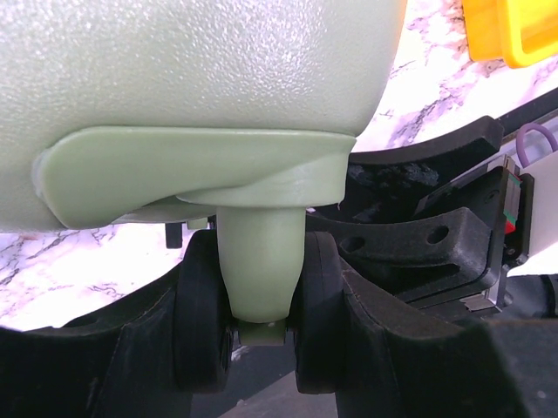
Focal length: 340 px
sensor-to-spot at [260, 300] distance: 0.101 meters
sensor-to-spot at [396, 26] distance: 0.080 meters
sensor-to-spot at [401, 199] distance: 0.180 meters
sensor-to-spot at [245, 14] distance: 0.064 meters
